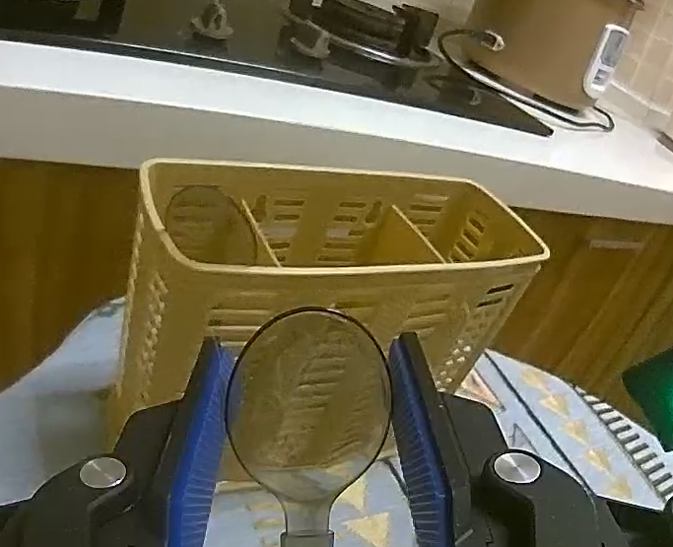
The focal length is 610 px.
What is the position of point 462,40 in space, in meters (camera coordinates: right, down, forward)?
(0.210, -0.376, 0.927)

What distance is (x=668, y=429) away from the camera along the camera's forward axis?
202 mm

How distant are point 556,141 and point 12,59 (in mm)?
587

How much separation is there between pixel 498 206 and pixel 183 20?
38.0 centimetres

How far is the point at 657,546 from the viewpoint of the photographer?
7.1 centimetres

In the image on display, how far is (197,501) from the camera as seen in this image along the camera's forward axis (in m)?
0.090

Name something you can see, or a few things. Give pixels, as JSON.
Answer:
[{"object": "tan utensil basket", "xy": [315, 294]}, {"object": "clear grey spoon", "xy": [307, 412]}]

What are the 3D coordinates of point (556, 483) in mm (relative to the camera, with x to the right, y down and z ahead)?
(31, 30, 79)

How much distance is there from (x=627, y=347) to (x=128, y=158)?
3.008ft

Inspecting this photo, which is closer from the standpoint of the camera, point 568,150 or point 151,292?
point 151,292

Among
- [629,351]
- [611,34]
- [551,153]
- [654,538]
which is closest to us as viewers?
[654,538]

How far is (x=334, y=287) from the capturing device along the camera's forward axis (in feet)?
0.719

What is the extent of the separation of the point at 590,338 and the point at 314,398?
894mm

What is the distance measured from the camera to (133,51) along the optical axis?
424 millimetres

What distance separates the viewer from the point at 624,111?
1240 mm

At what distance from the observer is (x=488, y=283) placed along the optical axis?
0.268 m

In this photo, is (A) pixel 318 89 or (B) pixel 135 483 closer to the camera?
(B) pixel 135 483

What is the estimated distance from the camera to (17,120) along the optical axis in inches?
12.92
